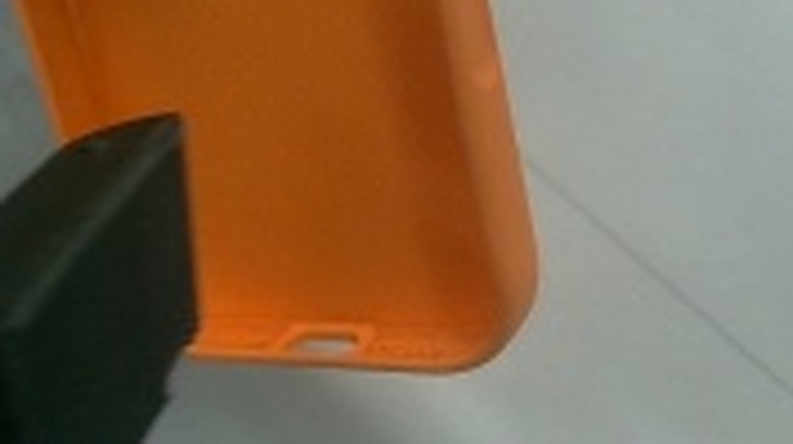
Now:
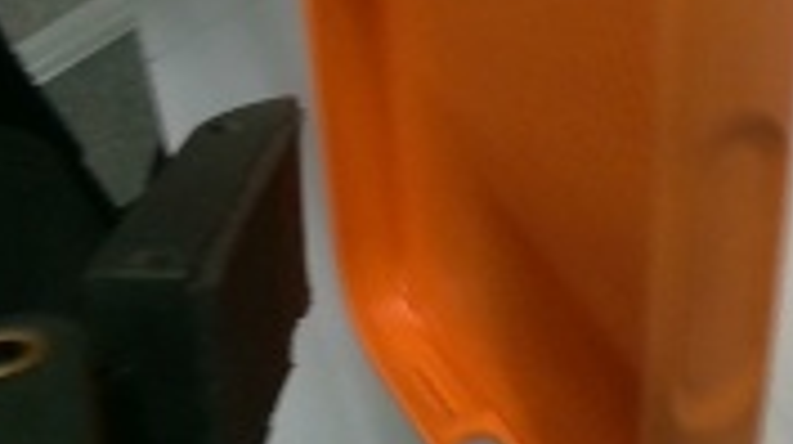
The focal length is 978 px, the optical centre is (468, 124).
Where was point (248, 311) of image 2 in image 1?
on the gripper
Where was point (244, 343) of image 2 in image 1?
on the gripper
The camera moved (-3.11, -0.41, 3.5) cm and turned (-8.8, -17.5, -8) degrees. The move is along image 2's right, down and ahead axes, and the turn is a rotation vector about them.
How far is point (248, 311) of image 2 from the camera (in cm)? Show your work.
Match in image 1: it moves with the camera, so can't triangulate
Depth by eye: about 9.3 cm
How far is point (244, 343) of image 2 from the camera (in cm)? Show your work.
Match in image 1: it moves with the camera, so can't triangulate
Depth by eye: about 9.2 cm
